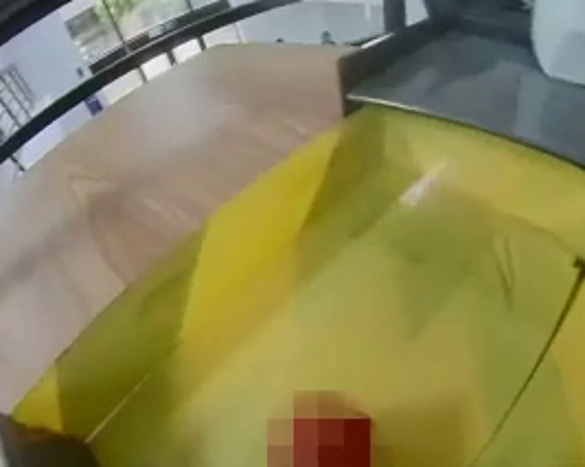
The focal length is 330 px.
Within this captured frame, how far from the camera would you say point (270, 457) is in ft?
0.363

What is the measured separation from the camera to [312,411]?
12.3 cm

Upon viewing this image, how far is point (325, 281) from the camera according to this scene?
17.2 centimetres

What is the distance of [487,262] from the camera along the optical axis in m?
0.158

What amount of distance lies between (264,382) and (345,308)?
0.054 meters

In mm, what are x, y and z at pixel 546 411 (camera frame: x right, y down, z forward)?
(104, 64, 97)

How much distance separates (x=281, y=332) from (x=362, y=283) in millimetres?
48

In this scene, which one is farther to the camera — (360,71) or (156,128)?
(156,128)

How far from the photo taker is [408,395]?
0.118m

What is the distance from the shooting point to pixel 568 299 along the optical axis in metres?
0.131

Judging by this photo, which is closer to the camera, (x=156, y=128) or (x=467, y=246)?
(x=467, y=246)

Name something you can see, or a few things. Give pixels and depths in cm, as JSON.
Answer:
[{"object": "yellow box", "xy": [564, 351], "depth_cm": 11.3}]

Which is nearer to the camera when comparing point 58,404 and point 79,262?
point 58,404

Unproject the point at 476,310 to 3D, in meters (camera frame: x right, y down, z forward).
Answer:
(0.087, 0.031, 0.140)

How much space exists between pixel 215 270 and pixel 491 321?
0.453 feet

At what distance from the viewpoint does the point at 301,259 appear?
18.7cm

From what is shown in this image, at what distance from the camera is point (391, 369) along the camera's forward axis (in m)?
0.129

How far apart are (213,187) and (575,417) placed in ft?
0.903
